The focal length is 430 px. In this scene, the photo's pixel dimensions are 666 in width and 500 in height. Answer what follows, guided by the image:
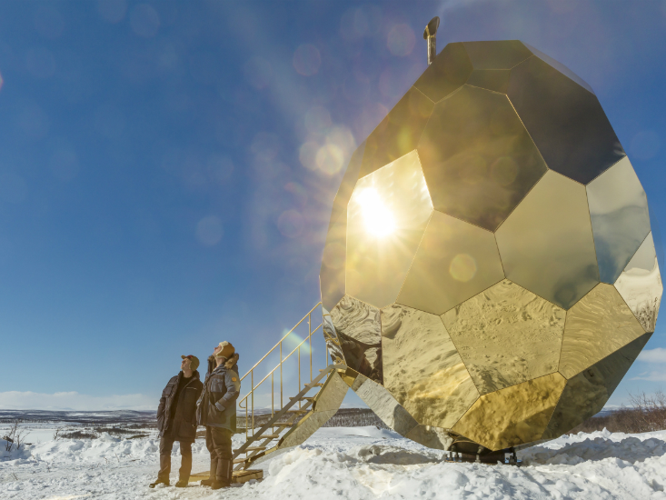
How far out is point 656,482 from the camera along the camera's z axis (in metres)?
4.04

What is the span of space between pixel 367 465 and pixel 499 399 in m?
1.77

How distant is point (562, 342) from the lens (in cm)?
399

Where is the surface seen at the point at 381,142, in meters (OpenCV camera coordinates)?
(0.54, -1.21, 4.88)

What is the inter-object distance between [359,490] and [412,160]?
3.27m

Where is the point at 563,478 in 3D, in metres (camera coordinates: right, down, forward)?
(2.15, 2.13, 4.09)

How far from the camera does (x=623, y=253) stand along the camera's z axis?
420cm

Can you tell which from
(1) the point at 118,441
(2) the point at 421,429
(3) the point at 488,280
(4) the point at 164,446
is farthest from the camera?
(1) the point at 118,441

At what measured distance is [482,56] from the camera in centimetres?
476

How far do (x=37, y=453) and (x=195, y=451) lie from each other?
13.7 ft

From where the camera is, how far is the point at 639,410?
75.7ft

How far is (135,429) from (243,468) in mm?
20195

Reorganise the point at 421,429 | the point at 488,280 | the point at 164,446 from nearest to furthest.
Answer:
1. the point at 488,280
2. the point at 421,429
3. the point at 164,446

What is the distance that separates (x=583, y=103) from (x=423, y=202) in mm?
2172

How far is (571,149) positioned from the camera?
13.9 ft

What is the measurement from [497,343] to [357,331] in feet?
4.50

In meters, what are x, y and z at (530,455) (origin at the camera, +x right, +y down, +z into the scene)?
(2.56, 2.67, 5.70)

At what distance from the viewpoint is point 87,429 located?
75.1 feet

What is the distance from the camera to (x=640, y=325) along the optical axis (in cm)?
452

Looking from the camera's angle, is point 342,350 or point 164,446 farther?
point 164,446

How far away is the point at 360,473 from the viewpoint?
4.64 m

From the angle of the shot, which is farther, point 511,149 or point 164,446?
point 164,446

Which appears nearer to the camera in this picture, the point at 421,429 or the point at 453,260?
the point at 453,260
